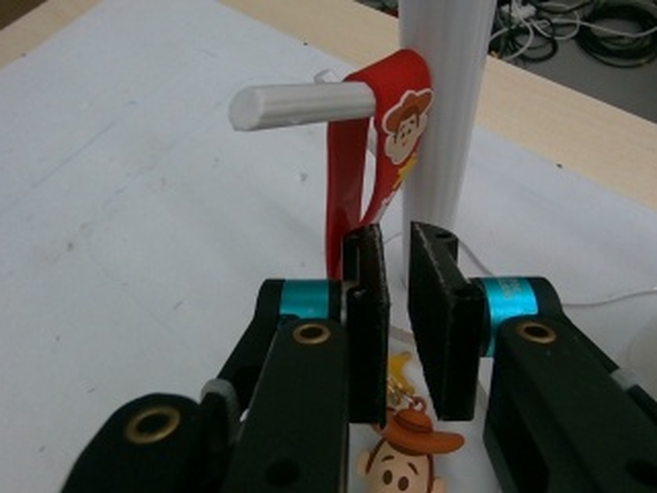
the charm seen at <407, 450> distance to camera: 16.8 cm
the stand seen at <448, 114> depth: 10.9 cm
